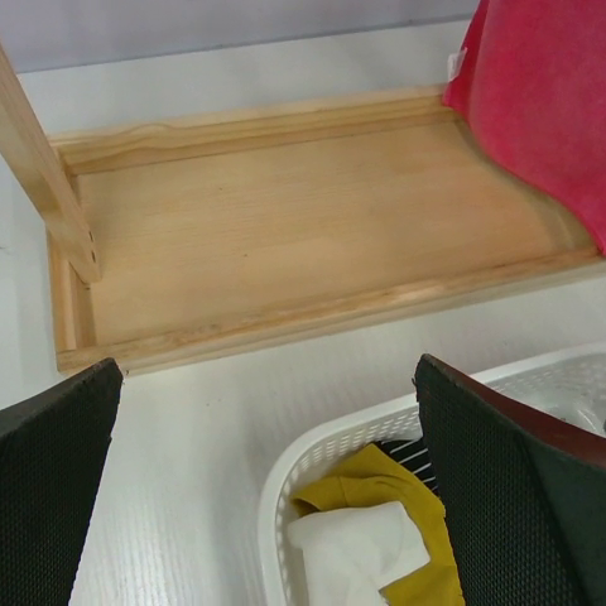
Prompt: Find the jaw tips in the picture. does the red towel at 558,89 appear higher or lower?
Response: In the picture, the red towel at 558,89 appears higher than the jaw tips.

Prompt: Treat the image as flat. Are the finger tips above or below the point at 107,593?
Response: In the image, the finger tips are above the point at 107,593.

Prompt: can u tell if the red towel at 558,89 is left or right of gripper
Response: Right, that's it.

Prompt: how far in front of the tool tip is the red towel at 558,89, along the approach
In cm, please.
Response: 33.8 cm in the pointing direction.

